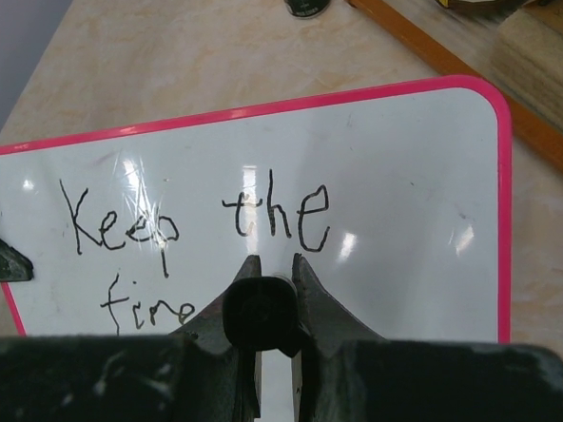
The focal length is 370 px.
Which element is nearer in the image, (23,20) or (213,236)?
(213,236)

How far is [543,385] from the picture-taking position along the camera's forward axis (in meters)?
0.031

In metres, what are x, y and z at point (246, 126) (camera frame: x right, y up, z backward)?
(-0.019, 0.046, -0.205)

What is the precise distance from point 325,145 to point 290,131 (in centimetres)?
2.0

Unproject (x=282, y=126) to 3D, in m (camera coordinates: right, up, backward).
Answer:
(0.001, 0.045, -0.199)

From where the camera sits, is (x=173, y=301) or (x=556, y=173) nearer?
(x=173, y=301)

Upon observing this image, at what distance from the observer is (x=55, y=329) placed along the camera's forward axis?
28.5cm

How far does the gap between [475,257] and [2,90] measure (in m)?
0.813

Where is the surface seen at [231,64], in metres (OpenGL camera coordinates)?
(-0.064, 0.190, -0.483)

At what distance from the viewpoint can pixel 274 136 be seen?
7.94 inches

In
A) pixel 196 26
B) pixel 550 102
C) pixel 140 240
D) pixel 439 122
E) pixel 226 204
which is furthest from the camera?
pixel 196 26

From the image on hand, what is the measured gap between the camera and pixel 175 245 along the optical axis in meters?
0.238

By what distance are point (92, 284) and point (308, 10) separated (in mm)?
379

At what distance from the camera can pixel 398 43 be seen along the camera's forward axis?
39.5 centimetres

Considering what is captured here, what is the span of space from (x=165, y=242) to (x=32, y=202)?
103mm

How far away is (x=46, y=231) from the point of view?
0.262 m

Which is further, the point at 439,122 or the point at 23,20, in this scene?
the point at 23,20

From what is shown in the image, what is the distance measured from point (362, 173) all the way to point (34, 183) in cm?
21.8

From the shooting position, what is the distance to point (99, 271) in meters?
0.260

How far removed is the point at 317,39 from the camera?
442mm

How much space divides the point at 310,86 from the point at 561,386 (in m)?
0.421

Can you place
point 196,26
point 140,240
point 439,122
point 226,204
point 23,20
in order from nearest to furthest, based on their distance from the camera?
1. point 439,122
2. point 226,204
3. point 140,240
4. point 196,26
5. point 23,20

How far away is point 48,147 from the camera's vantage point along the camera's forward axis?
244mm
